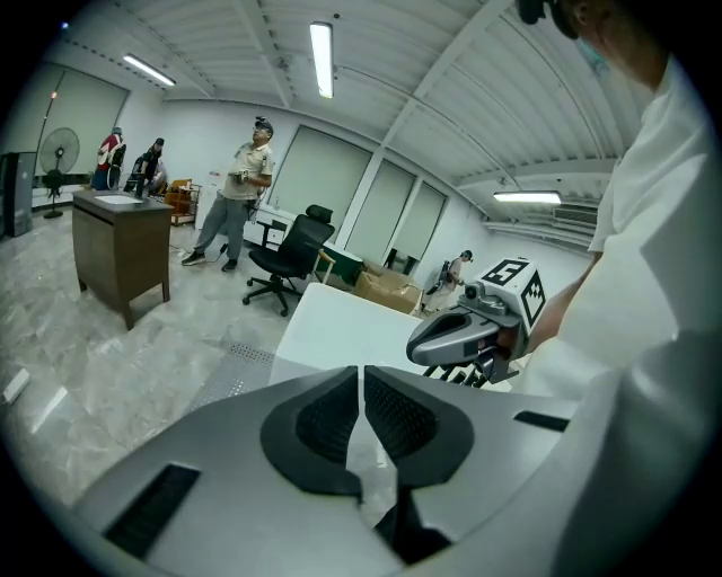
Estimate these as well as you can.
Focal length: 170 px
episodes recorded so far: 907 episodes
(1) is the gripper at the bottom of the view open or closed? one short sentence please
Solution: it looks nearly closed, with just a narrow gap between the fingers.
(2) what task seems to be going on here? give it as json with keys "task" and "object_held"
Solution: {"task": "people using or trying out hand-held grippers in a room, exact task unclear", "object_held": null}
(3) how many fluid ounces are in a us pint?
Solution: there are 16 us fluid ounces in a us pint.
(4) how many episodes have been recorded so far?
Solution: 907 episodes
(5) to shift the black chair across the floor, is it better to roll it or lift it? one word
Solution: roll
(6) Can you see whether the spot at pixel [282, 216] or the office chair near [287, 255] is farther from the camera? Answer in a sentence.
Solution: That would be the spot at pixel [282, 216].
